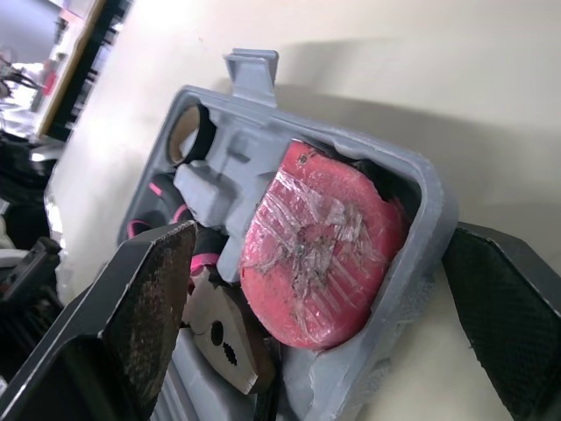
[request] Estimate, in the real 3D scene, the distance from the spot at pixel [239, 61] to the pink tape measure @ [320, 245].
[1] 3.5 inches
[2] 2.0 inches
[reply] [1] 3.5 inches
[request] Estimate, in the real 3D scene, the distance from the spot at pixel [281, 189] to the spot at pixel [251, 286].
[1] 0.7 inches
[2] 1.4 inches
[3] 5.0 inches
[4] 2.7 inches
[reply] [2] 1.4 inches
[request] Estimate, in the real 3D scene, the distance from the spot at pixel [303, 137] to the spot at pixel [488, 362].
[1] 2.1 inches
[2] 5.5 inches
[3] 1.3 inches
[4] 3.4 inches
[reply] [4] 3.4 inches
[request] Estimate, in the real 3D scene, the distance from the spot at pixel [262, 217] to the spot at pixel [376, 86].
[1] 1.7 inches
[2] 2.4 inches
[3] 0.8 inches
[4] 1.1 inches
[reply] [2] 2.4 inches
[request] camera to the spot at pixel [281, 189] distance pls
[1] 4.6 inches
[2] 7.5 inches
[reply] [1] 4.6 inches
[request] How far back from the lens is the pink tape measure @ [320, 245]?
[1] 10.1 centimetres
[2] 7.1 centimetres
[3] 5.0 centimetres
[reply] [1] 10.1 centimetres
